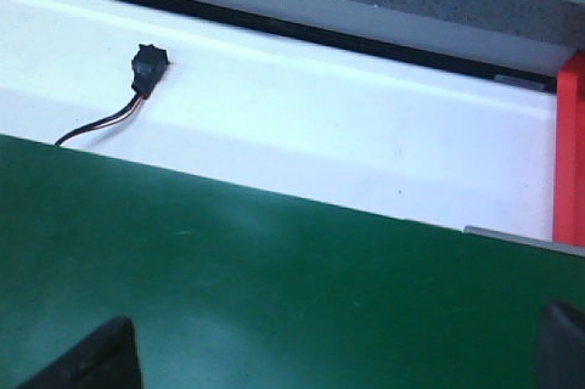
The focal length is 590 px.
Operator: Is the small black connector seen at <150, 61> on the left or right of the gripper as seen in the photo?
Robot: Left.
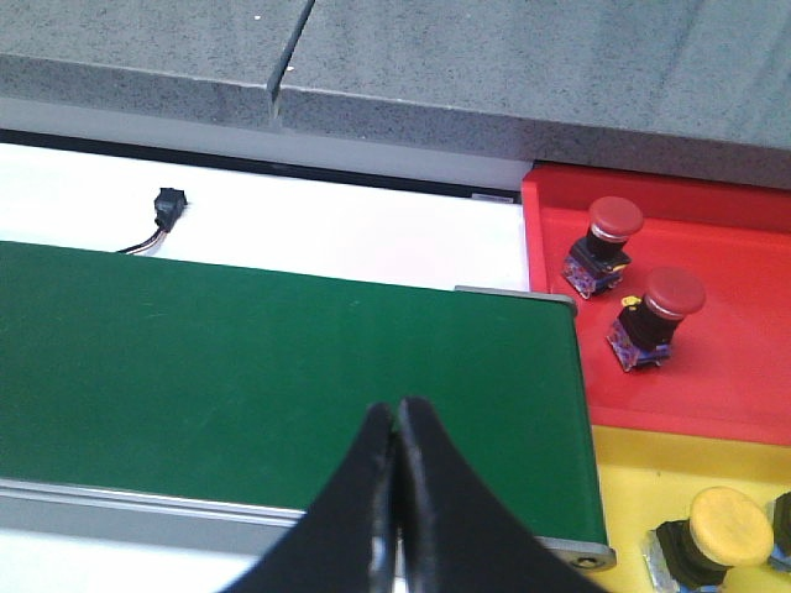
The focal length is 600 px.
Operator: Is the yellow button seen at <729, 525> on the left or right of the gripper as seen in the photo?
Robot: Right.
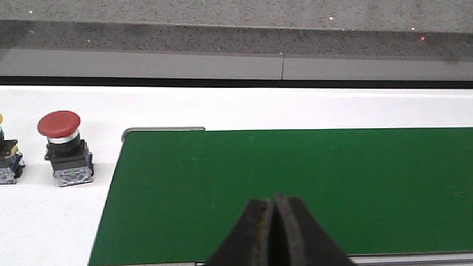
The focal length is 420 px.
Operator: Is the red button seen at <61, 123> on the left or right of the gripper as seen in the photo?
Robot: Left.
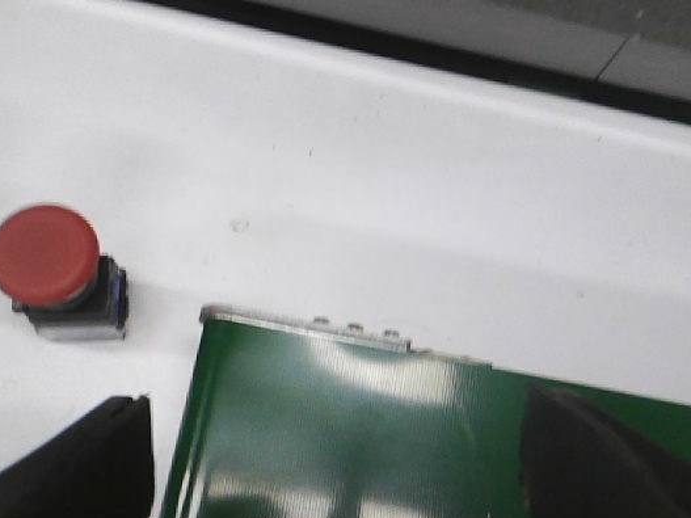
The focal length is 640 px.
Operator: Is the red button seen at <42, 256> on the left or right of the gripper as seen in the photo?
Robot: Left.
